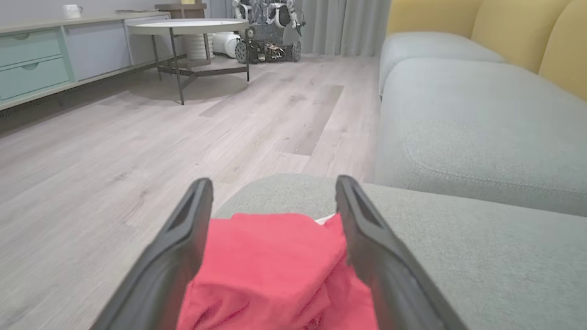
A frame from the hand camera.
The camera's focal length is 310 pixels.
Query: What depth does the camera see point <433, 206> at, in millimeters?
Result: The depth is 414 mm.
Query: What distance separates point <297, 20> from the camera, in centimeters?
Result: 324.1 cm.
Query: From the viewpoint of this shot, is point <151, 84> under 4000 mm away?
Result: Yes.
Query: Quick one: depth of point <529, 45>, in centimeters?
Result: 146.5 cm, roughly.
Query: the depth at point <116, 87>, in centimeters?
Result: I'd say 235.3 cm.
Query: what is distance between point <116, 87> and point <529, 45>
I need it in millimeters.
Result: approx 2642 mm
